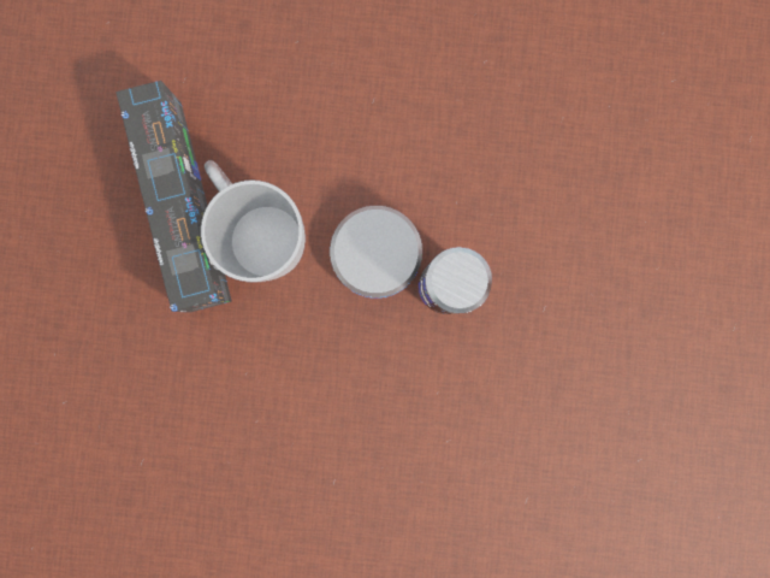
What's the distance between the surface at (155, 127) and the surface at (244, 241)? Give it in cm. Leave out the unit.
14
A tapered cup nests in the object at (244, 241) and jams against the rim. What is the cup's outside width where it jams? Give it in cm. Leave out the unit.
8
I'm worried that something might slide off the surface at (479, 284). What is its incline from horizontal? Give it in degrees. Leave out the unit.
1
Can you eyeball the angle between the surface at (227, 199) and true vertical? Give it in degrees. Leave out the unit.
3
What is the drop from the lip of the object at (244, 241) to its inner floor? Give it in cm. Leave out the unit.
10
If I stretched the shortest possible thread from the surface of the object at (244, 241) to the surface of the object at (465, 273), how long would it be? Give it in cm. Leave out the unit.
11
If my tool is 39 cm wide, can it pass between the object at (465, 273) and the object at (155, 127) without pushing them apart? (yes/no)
No.
